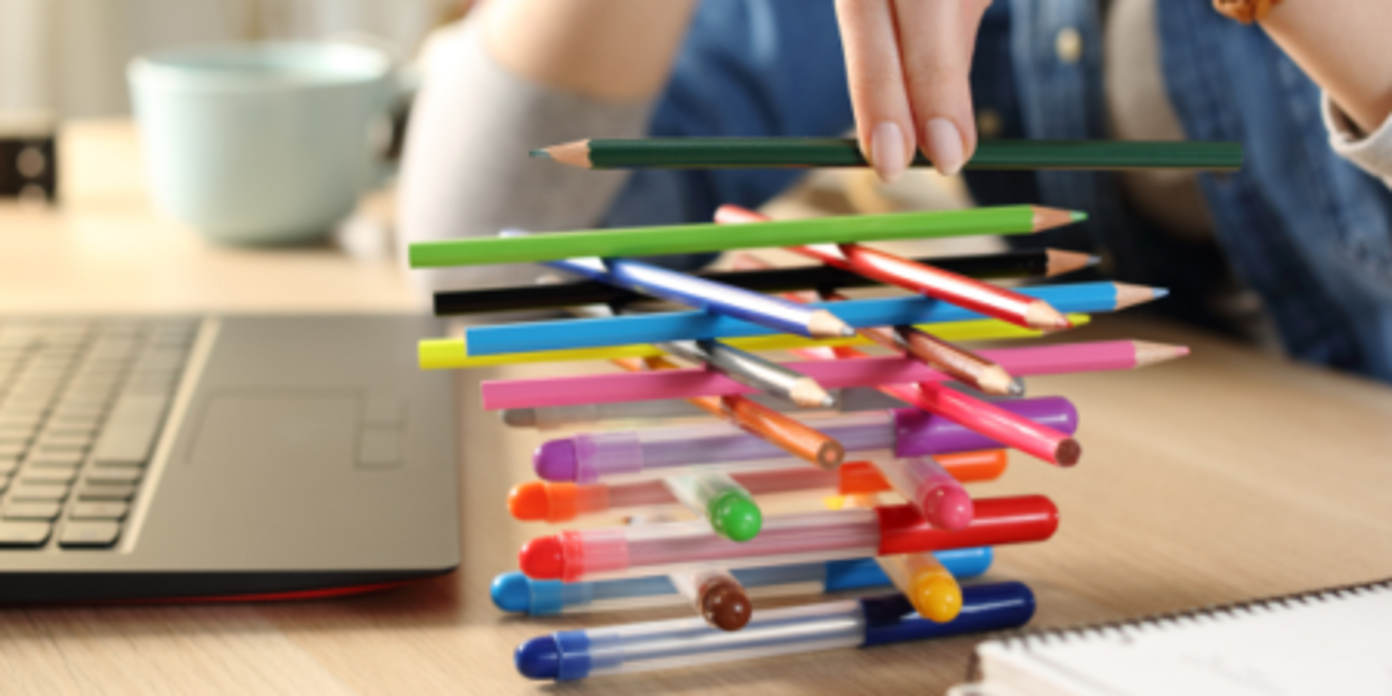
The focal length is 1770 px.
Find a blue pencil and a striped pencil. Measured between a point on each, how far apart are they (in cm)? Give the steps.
Blue pencil: at (731, 326), depth: about 44.2 cm
Striped pencil: at (855, 159), depth: about 45.3 cm
Difference across the image: about 5.3 cm
Depth difference = 45.3 - 44.2 = 1.1 cm
Distance = sqrt(difference across the image^2 + depth difference^2) = sqrt(5.3^2 + 1.1^2) = 5.4 cm
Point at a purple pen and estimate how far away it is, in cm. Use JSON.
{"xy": [756, 453], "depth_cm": 45.9}
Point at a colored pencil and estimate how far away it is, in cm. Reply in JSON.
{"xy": [821, 372], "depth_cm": 44.5}
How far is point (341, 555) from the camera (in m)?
0.50
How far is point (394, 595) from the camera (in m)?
0.51
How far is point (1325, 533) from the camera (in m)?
0.57
